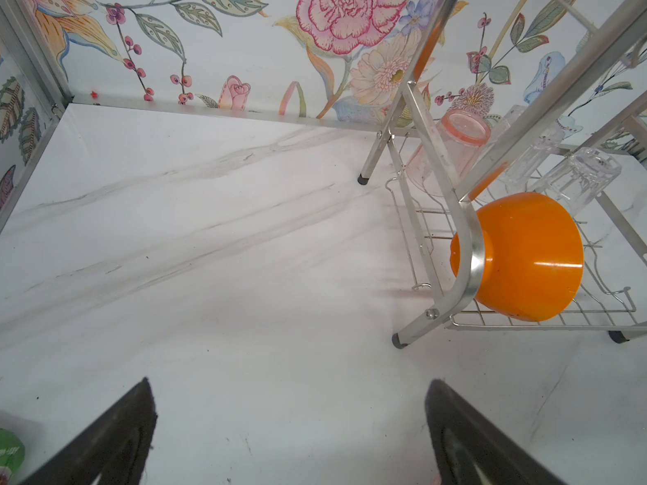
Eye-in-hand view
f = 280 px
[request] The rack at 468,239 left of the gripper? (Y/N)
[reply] N
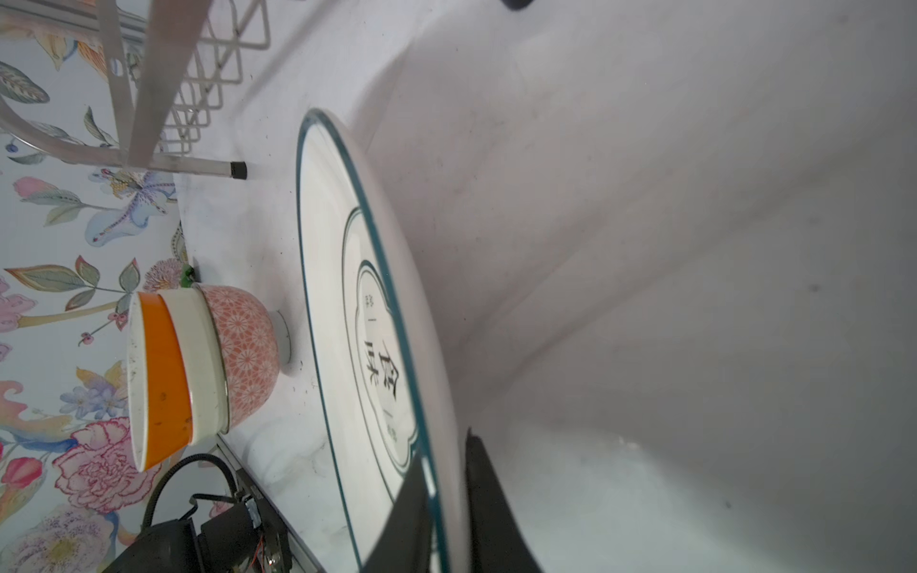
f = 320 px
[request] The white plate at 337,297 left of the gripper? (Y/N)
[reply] Y
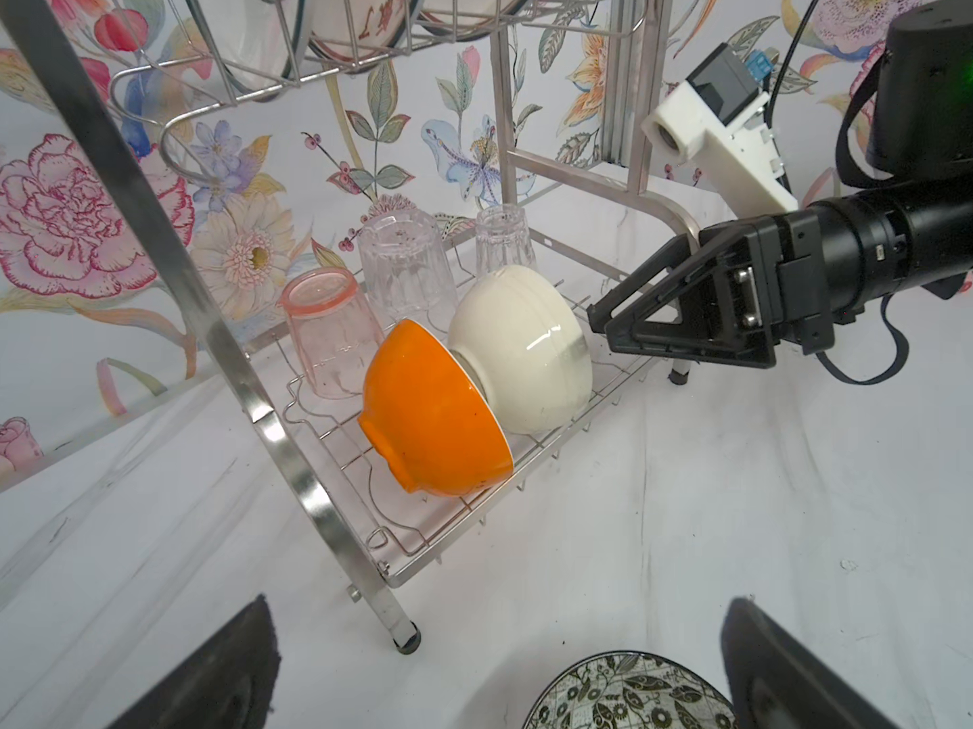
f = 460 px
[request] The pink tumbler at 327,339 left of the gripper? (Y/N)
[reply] Y
